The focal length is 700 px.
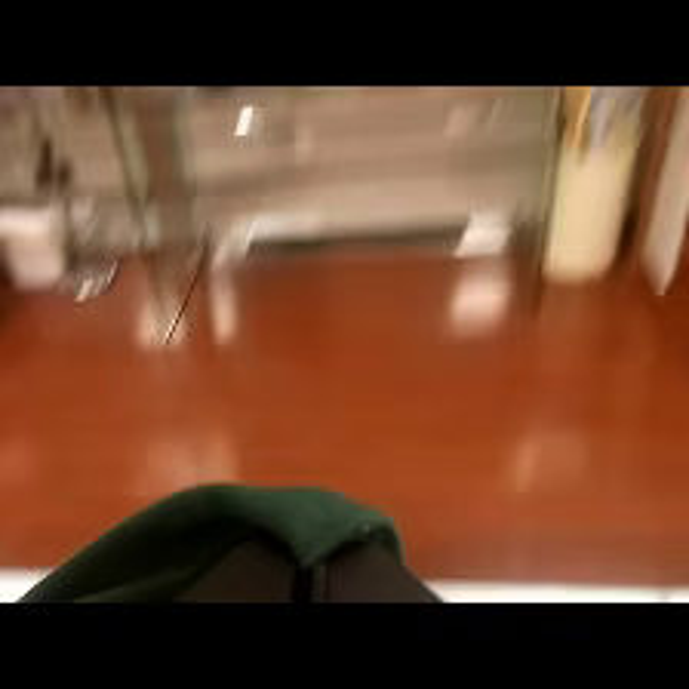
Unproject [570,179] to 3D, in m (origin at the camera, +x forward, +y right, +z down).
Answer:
(1.162, 0.446, -0.335)

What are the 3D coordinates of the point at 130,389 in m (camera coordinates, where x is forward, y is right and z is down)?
(1.121, -0.268, 0.009)

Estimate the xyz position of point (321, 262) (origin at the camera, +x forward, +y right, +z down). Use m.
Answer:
(1.348, 0.043, -0.231)

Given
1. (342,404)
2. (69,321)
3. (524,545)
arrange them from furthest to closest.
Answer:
(69,321)
(342,404)
(524,545)

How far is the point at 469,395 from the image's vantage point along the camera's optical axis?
1.017 m

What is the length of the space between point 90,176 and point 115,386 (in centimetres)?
48.3

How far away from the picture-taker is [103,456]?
3.292 ft

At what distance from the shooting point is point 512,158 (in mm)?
1276

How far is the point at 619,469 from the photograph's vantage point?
878 mm

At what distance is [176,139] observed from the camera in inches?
52.00

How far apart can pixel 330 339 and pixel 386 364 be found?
0.376ft

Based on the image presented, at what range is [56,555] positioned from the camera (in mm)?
871

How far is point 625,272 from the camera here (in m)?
1.205

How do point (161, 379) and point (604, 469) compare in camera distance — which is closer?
point (604, 469)

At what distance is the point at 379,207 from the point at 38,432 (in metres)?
0.747

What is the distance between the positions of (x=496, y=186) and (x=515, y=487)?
0.667m

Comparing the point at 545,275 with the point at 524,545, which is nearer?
the point at 524,545

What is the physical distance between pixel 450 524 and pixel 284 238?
2.522ft

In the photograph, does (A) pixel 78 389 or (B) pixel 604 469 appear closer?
(B) pixel 604 469

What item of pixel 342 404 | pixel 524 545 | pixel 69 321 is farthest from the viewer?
pixel 69 321

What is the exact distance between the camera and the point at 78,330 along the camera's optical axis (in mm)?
1274

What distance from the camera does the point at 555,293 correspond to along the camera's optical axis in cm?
118.3

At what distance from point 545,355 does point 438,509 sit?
350 mm
